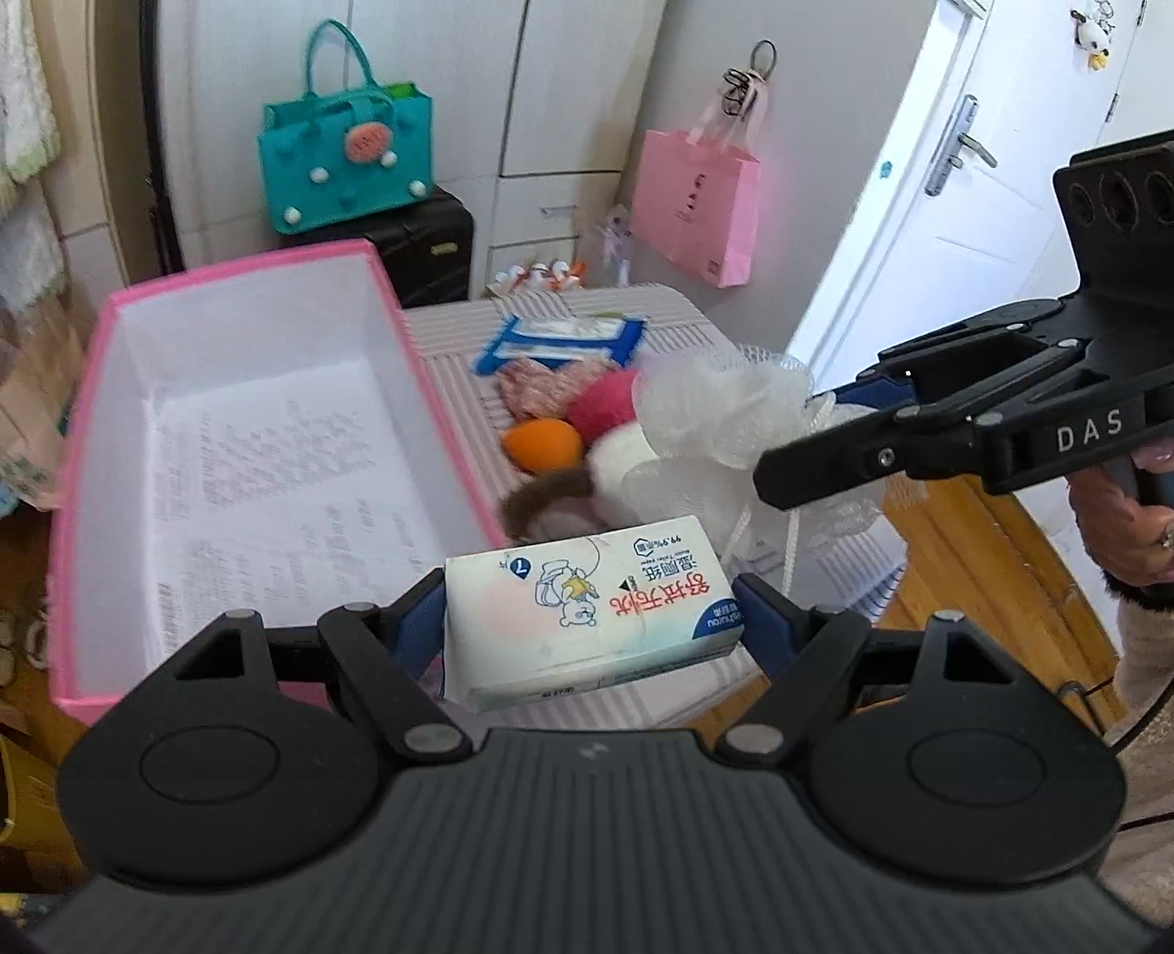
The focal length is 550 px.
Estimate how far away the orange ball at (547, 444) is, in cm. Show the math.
Physical size ~ 5.3 cm
Edges: (506, 452), (581, 438)
Size in the image = sqrt((581 - 506)**2 + (452 - 438)**2) = 76 px
Depth = focal length * physical size / size in the image = 550 * 5.3 / 76 = 38.4 cm
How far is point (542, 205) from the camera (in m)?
1.223
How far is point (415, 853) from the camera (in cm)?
4.0
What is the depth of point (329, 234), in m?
0.792
